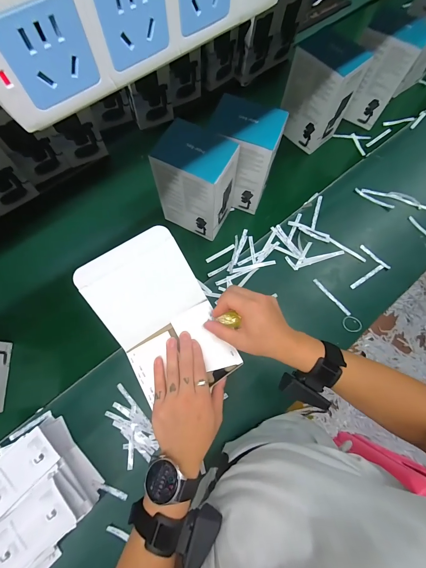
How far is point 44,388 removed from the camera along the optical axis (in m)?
0.733

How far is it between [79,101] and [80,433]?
63.0 centimetres

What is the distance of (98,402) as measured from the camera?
58.5cm

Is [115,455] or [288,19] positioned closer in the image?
[115,455]

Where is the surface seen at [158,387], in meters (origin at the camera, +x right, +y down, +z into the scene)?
(-0.077, 0.145, 0.372)

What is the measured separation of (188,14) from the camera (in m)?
0.135

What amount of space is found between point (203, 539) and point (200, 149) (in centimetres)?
61.1

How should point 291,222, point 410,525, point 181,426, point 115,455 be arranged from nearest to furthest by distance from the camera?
point 410,525, point 181,426, point 115,455, point 291,222

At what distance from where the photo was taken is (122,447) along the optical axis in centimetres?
55.8

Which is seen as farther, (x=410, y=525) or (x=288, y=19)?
(x=288, y=19)

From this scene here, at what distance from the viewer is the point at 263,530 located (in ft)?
0.951

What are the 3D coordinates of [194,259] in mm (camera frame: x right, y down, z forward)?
(-48, -65, 704)

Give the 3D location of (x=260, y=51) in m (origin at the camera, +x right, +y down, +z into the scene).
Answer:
(0.148, -0.728, 0.834)

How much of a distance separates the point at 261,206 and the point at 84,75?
68.6 centimetres

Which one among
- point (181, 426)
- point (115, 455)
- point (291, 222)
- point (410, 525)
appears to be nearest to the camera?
point (410, 525)

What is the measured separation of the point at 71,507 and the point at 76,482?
44 mm

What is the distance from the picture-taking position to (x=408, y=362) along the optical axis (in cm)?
130.4

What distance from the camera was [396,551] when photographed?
8.17 inches

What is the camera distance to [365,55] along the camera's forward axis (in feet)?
2.063

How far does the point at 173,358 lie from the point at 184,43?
34.2 centimetres

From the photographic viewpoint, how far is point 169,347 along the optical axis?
394mm

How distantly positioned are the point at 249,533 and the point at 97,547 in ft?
1.529

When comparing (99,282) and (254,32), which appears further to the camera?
(254,32)
